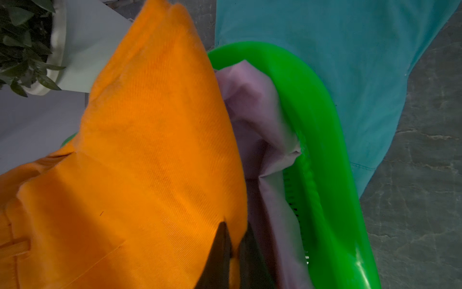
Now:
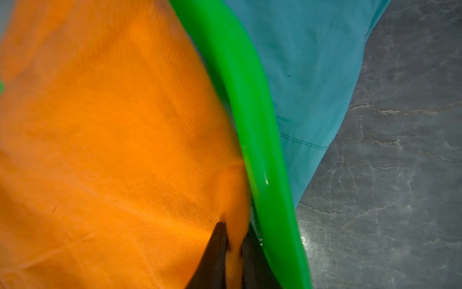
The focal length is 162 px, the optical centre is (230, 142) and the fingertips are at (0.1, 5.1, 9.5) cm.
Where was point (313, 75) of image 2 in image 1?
[359, 105]
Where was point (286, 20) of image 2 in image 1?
[335, 61]
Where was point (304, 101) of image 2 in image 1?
[351, 126]
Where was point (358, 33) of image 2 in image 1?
[401, 69]
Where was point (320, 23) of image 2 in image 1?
[364, 63]
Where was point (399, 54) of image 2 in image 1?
[443, 84]
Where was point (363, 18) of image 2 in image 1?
[405, 57]
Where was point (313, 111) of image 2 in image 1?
[360, 135]
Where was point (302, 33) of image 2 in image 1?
[347, 71]
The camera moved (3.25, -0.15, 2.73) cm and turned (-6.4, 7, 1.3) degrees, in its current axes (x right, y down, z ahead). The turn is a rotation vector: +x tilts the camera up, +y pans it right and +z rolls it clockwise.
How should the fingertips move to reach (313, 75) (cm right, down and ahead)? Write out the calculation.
In image 1: (359, 105)
Lens distortion: small
Without the rotation = (359, 105) rotated by (6.4, -7, -1.3) degrees = (332, 87)
Parallax in x = 332 - 313 = 19 px
Pixels from centre = 332 - 230 = 102 px
Depth = (focal length * move right - pixels from centre * move ahead) / parallax = (162 * 3.25 - 102 * 2.73) / 19 = (526.5 - 278.46) / 19 = 248.04 / 19 = 13.1 cm
Right of the camera ≈ 6.7 cm
Down from the camera ≈ -5.1 cm
From the fingertips = (right, down, depth) - fingertips = (6.7, -5.1, 13.1) - (0.1, 5.1, 9.5) = (6.6, -10.2, 3.6) cm
Would the fingertips close on that exact spot? no
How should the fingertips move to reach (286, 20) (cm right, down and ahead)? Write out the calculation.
In image 1: (335, 61)
Lens distortion: small
Without the rotation = (335, 61) rotated by (6.4, -7, -1.3) degrees = (312, 41)
Parallax in x = 312 - 286 = 26 px
Pixels from centre = 312 - 230 = 82 px
Depth = (focal length * move right - pixels from centre * move ahead) / parallax = (162 * 3.25 - 82 * 2.73) / 26 = (526.5 - 223.86) / 26 = 302.64 / 26 = 11.6 cm
Right of the camera ≈ 4.0 cm
Down from the camera ≈ -8.1 cm
From the fingertips = (right, down, depth) - fingertips = (4.0, -8.1, 11.6) - (0.1, 5.1, 9.5) = (3.9, -13.2, 2.1) cm
Would the fingertips close on that exact spot? no
